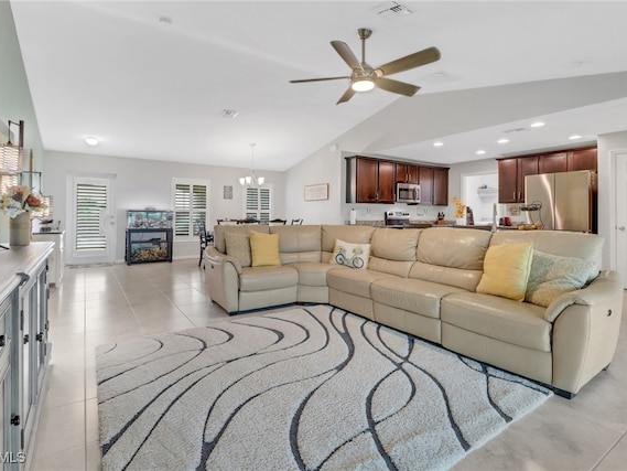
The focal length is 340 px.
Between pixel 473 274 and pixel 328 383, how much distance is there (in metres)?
1.83

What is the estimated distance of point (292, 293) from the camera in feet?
13.6

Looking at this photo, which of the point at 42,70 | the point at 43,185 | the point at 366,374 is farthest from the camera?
the point at 43,185

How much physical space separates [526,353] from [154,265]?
6.91 metres

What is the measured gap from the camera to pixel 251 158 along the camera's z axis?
809cm

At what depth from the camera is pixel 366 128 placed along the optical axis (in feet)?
21.3

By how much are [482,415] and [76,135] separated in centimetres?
732

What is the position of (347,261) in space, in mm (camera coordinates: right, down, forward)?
(433, 341, 4331)

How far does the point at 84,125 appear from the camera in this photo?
5.67m

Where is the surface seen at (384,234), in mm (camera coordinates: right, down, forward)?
(888, -13, 4288)

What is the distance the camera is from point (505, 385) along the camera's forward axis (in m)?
2.28

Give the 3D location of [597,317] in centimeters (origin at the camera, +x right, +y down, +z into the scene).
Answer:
(180, 52, 219)

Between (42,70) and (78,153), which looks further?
(78,153)

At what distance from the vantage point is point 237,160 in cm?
826

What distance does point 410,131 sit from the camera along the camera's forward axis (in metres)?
5.77

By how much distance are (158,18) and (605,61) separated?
4.47 m

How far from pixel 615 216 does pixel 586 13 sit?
12.6ft

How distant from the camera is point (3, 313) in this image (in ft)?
3.64

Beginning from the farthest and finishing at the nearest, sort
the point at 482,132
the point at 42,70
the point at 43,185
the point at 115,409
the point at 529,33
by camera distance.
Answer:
the point at 43,185 > the point at 482,132 > the point at 42,70 > the point at 529,33 > the point at 115,409

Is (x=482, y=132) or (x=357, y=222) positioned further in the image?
(x=357, y=222)

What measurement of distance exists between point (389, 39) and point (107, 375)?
3.89 meters

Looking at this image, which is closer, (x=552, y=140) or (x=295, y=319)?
(x=295, y=319)

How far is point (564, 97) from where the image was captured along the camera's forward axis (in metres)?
4.07
